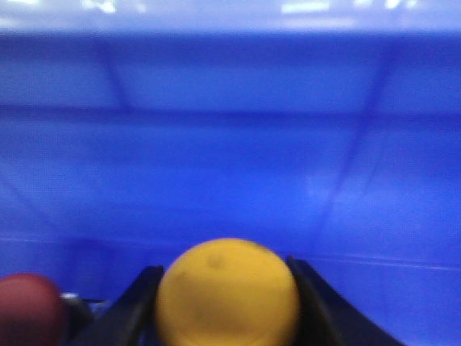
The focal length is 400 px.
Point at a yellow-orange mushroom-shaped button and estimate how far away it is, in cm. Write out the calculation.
Position in the image: (228, 298)
Edges: (155, 310), (299, 310)
Size in the image = 299 - 155 = 144 px
Physical size ~ 3.4 cm
Distance = focal length * physical size / size in the image = 400 * 3.4 / 144 = 9.4 cm
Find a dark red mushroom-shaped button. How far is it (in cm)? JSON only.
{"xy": [14, 327], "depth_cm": 14.9}
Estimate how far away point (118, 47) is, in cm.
11.3
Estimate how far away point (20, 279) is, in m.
0.159
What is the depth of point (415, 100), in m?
0.123
